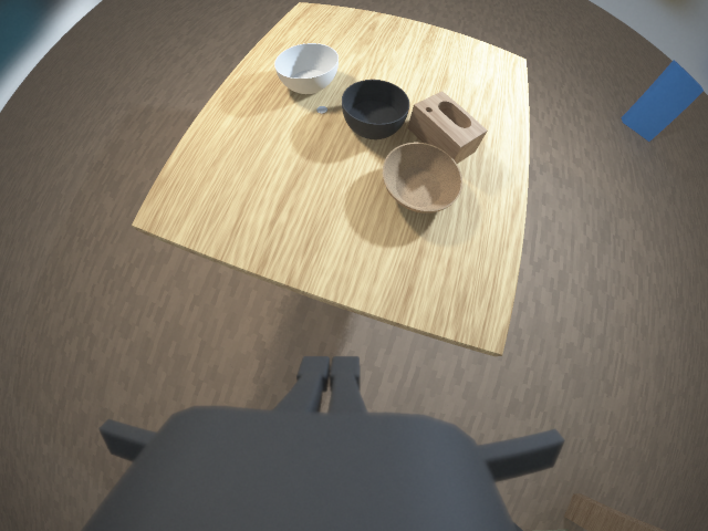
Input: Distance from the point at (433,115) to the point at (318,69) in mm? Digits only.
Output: 269
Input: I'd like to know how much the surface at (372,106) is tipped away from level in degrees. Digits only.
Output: 1
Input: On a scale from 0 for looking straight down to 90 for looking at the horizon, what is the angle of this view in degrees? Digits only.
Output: 16
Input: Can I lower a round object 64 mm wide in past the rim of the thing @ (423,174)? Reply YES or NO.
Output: YES
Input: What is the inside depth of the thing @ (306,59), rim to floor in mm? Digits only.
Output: 55
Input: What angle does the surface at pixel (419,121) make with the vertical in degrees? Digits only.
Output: 0
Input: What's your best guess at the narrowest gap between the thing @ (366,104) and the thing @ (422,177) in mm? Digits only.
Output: 35
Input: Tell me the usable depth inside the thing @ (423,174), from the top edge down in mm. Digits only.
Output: 35
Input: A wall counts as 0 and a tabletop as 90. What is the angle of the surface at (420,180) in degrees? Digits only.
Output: 90
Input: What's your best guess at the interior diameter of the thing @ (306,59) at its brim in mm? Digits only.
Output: 114
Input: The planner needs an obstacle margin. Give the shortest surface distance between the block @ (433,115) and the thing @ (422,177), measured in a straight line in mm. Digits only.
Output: 9
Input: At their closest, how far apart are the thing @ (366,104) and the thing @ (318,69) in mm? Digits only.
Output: 48
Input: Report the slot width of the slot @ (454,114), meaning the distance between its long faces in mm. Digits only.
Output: 33
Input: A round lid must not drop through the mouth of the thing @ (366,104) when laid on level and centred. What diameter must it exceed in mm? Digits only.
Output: 107
